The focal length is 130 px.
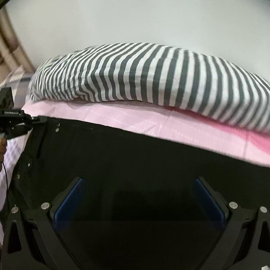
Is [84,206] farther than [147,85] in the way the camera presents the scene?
No

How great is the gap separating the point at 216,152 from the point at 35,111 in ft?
1.536

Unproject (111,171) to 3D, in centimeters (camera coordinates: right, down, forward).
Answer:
(-3.1, 4.9, 16.5)

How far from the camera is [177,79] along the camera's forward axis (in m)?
0.152

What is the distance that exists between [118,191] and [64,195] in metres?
0.086

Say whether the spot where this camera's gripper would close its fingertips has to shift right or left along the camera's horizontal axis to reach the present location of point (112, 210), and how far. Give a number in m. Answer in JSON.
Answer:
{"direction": "left", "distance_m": 0.034}

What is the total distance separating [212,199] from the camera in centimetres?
6.7

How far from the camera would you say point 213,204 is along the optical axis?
64mm

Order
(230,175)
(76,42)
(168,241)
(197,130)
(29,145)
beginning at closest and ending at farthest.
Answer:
1. (168,241)
2. (230,175)
3. (197,130)
4. (29,145)
5. (76,42)

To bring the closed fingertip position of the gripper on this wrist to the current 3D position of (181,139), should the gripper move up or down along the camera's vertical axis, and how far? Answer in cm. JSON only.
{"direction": "up", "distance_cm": 3.7}

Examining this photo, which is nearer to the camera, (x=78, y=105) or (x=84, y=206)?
(x=84, y=206)

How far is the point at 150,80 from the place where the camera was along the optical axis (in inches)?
6.42

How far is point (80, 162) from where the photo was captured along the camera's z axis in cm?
18.1

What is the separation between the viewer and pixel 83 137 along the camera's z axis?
0.207 m

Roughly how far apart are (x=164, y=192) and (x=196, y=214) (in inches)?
1.92

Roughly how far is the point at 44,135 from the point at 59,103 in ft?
0.327

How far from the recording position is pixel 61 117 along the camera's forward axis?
25.5 centimetres

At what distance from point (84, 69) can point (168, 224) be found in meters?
0.268

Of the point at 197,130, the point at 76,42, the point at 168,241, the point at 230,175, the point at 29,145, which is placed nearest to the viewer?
the point at 168,241

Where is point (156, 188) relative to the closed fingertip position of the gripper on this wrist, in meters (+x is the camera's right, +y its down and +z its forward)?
(0.020, 0.022, 0.016)

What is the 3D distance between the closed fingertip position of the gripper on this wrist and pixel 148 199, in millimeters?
37

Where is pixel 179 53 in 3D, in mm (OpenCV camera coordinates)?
(71, -135, 172)

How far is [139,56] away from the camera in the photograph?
0.174 metres

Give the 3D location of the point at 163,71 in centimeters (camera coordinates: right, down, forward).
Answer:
(3.8, -8.6, 15.6)

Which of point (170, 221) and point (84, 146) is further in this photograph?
point (84, 146)

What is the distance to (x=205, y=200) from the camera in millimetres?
76

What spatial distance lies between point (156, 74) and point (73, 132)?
0.172m
